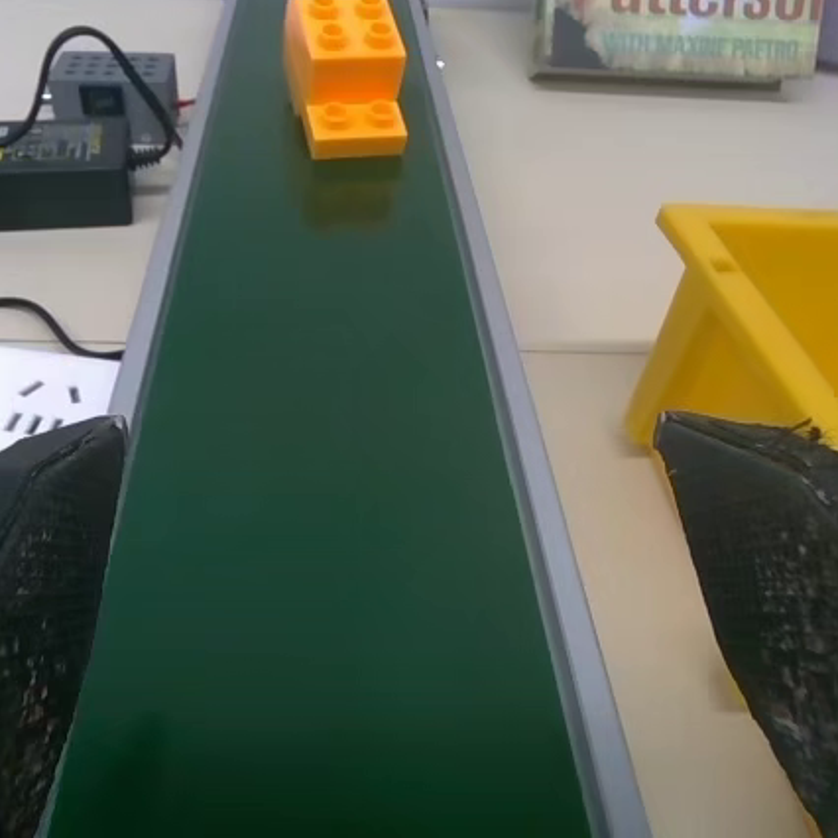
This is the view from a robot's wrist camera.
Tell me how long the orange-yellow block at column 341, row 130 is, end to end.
Probably 3 cm.
